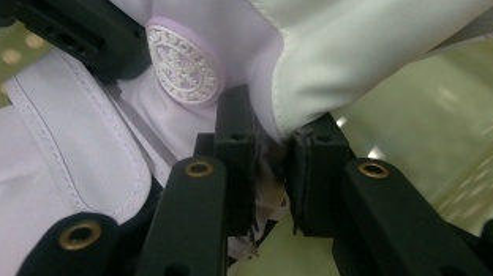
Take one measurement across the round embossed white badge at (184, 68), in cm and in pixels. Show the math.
Physical span ~ 2.6 cm
Edges: (150, 21), (206, 99)
Apparent span = sqrt((206 - 150)**2 + (99 - 21)**2) = 96 px
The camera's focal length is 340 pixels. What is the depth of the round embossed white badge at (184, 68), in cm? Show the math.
Depth = focal length * physical span / apparent span = 340 * 2.6 / 96 = 9.2 cm
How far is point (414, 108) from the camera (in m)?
0.200
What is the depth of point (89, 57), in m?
0.101
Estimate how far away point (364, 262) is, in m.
0.065
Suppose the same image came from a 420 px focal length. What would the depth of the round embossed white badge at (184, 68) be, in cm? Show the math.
Depth = focal length * physical span / apparent span = 420 * 2.6 / 96 = 11.4 cm
